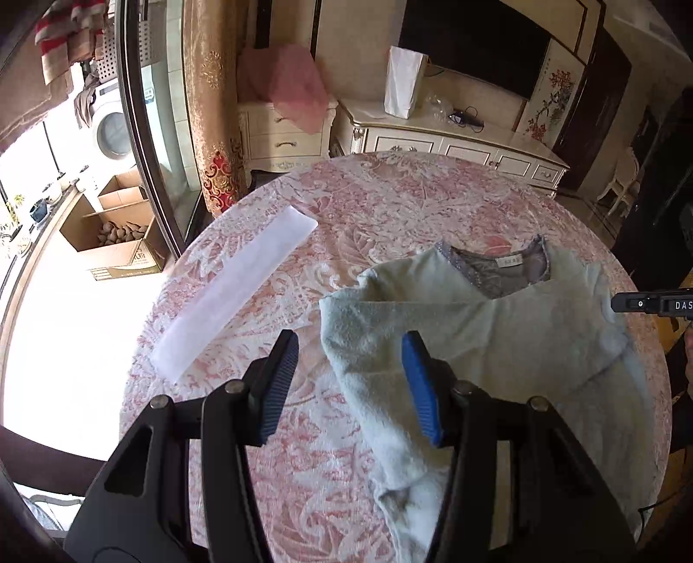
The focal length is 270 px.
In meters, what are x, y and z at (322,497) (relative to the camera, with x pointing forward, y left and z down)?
(0.112, 0.016, 0.132)

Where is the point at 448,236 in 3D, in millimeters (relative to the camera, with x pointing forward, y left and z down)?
(269, -105, -36)

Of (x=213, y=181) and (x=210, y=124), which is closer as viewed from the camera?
(x=210, y=124)

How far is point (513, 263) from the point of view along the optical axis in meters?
0.243

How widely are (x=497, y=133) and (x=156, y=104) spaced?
2.115 meters

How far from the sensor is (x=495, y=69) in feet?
4.217

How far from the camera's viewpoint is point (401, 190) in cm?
31.1

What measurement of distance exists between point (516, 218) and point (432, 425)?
351mm

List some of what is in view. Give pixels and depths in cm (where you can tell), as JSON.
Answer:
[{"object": "round table", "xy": [390, 208], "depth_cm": 28.4}, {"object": "pale green sweater", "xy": [497, 346], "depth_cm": 17.4}, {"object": "open cardboard box", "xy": [113, 234]}, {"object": "white strip", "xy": [238, 285], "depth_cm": 19.7}, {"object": "chair", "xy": [619, 190]}, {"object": "cream cabinet", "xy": [455, 134], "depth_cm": 126.5}]

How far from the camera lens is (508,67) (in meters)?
1.260

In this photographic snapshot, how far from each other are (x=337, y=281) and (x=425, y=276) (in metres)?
0.074

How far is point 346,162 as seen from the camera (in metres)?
0.339

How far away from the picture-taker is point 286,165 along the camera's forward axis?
4.634 ft

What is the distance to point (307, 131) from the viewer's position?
49.44 inches

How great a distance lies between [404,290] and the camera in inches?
8.05

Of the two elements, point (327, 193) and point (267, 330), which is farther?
point (327, 193)

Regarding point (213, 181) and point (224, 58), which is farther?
point (213, 181)

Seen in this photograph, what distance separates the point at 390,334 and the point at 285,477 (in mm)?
113
